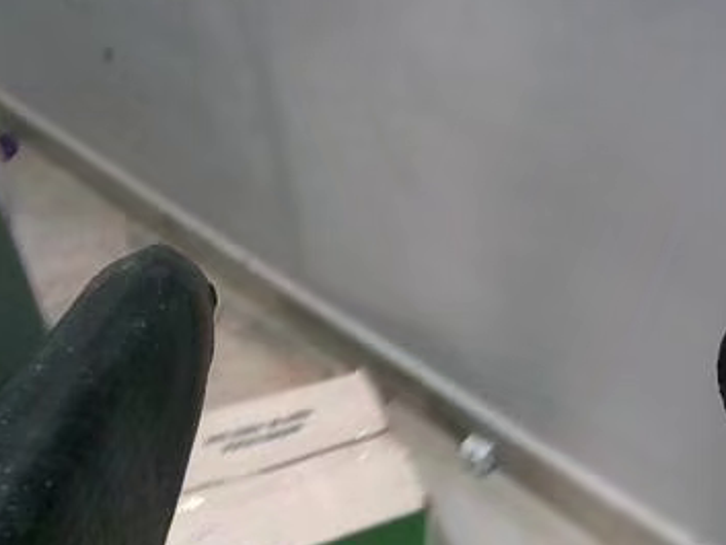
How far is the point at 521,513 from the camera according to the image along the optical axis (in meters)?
0.96

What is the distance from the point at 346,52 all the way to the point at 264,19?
0.12 m

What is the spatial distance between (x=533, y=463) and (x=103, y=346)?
91.6cm

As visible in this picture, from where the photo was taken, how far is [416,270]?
0.94 m

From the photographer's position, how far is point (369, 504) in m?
0.80

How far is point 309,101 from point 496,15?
0.947ft

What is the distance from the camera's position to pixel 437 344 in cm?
98.3

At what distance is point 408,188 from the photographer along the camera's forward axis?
0.87 meters

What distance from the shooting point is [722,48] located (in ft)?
1.81

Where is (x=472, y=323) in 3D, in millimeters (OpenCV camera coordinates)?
(122, 58, 910)

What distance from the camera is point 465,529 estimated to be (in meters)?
0.95

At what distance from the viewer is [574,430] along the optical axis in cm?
87.4

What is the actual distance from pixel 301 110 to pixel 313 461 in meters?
0.38

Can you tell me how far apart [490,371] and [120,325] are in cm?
87.4

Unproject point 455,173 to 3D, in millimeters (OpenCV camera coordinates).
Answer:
(92, -95, 812)

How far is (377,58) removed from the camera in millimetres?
815

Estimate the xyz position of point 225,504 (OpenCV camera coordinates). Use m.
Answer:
(-0.133, 0.229, 0.815)
